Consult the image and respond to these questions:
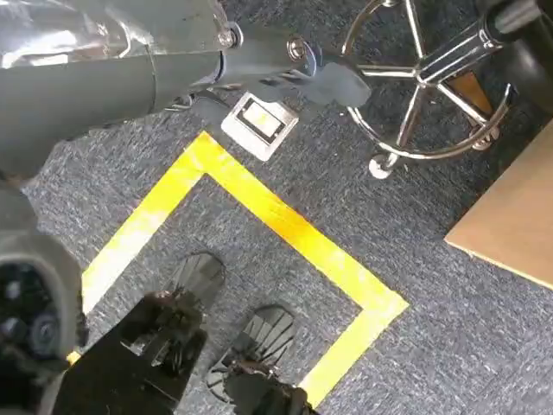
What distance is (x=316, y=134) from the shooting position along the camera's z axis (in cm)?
78.0

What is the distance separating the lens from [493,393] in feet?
2.654

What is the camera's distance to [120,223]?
0.813 m

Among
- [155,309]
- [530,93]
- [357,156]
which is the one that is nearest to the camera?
[155,309]

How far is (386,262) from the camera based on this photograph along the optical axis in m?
0.805

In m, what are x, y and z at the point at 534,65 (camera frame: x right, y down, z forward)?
(0.418, -0.231, 0.589)

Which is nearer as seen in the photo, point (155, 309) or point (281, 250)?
point (155, 309)

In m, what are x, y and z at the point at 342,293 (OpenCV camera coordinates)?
(0.145, 0.189, 0.812)

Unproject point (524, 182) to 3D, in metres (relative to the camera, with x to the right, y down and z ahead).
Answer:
(0.472, -0.047, 0.691)

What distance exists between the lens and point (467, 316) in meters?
0.806

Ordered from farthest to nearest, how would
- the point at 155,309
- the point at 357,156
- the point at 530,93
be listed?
the point at 357,156 → the point at 530,93 → the point at 155,309

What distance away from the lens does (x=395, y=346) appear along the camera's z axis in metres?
0.813

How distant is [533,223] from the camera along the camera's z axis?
59.5 centimetres

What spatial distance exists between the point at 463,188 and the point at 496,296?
252 mm

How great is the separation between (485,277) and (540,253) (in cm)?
28.4

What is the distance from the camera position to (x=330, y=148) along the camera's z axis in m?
0.783

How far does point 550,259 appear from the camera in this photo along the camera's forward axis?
0.517 metres

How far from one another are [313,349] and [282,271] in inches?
7.50

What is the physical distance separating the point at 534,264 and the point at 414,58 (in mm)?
472

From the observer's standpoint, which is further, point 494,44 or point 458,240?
point 458,240

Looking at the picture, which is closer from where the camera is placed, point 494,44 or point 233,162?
point 494,44

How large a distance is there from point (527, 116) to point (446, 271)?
14.86 inches

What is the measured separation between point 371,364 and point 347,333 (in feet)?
0.293
